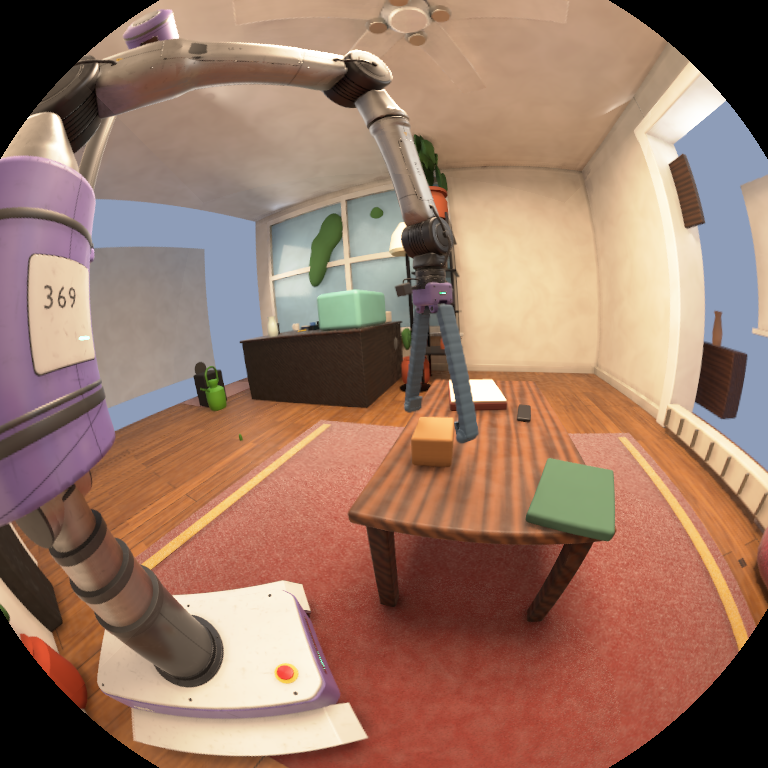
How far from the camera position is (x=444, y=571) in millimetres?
728

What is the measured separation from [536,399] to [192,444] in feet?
7.781

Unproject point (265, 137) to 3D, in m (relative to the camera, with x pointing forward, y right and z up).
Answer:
(1.689, -1.191, 2.478)

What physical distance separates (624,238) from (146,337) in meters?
7.363

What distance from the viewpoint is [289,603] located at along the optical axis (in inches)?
17.00

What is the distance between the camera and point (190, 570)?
660 mm

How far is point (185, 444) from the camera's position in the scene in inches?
69.28

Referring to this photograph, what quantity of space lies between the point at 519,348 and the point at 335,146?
3.344 m

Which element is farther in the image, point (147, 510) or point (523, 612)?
point (147, 510)

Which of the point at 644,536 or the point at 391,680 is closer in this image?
the point at 391,680

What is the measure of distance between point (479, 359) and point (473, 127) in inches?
113.11

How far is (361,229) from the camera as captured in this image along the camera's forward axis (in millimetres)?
3384

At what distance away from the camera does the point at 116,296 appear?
2.914 m

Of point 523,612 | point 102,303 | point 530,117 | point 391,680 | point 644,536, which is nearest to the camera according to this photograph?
point 391,680

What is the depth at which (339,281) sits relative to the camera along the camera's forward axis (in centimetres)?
372.0

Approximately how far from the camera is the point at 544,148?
73.28 inches

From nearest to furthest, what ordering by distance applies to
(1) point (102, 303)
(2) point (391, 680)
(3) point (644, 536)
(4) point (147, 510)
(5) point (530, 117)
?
1. (2) point (391, 680)
2. (3) point (644, 536)
3. (4) point (147, 510)
4. (5) point (530, 117)
5. (1) point (102, 303)

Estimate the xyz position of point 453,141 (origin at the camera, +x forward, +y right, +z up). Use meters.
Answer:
(2.076, 0.784, 2.737)

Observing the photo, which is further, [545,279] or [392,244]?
[545,279]

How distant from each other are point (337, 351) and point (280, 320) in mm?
2510

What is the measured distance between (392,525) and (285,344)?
2.344 meters

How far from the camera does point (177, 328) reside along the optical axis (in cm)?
435.3

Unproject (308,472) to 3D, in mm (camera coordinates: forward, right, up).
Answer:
(1393, -419, -491)
